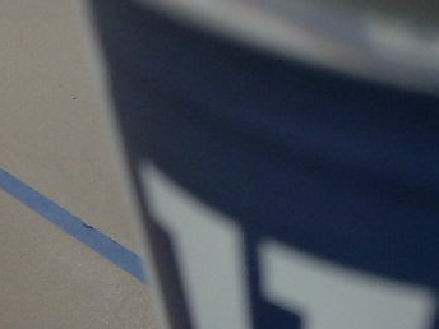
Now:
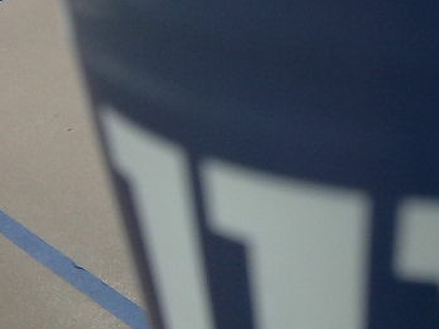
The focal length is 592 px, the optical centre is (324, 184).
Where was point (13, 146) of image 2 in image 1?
[20, 113]
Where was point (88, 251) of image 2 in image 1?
[97, 212]
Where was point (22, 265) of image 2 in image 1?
[33, 224]
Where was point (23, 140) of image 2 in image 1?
[30, 109]
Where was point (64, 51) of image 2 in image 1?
[66, 25]
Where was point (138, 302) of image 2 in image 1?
[146, 258]
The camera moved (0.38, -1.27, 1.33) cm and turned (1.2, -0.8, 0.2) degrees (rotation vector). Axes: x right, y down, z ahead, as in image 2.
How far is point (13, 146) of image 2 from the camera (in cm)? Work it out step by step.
Same point in image 1: (20, 113)
Lens distortion: small
Corrected for the turn = (20, 113) rotated by (-1.2, 0.8, -0.2) degrees = (31, 127)
Disparity in y = 127 − 146 = -19 px
Pixels from centre = 127 − 184 = -57 px
Depth = (focal length × move down − pixels from centre × move ahead) ÷ disparity = (592 × (-1.27) − (-57) × 1.33) ÷ (-19) = (-751.84 − (-75.81)) ÷ (-19) = -676.03 ÷ (-19) = 35.6 cm
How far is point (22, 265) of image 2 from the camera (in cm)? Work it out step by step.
Same point in image 1: (33, 224)
Lens distortion: small
Corrected for the turn = (33, 224) rotated by (-1.2, 0.8, -0.2) degrees = (43, 237)
Disparity in y = 237 − 265 = -28 px
Pixels from centre = 237 − 184 = 53 px
Depth = (focal length × move down − pixels from centre × move ahead) ÷ disparity = (592 × (-1.27) − 53 × 1.33) ÷ (-28) = (-751.84 − 70.49) ÷ (-28) = -822.33 ÷ (-28) = 29.4 cm
